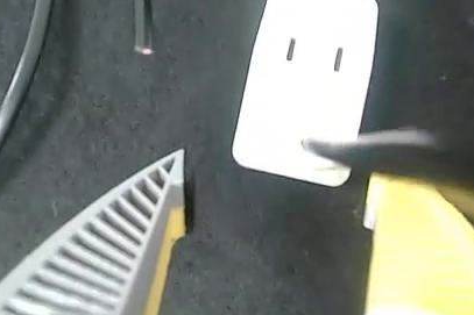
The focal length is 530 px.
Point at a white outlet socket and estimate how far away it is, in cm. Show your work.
Position in the image: (306, 74)
Edge pixels: (250, 58), (368, 82)
Span in the image = √((368 − 250)² + (82 − 58)²) = 120 px
True span ≈ 2.8 cm
Distance from the camera = focal length × true span / span in the image = 530 × 2.8 / 120 = 12.4 cm
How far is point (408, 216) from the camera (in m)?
0.09
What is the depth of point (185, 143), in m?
0.15
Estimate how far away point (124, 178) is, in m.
0.15
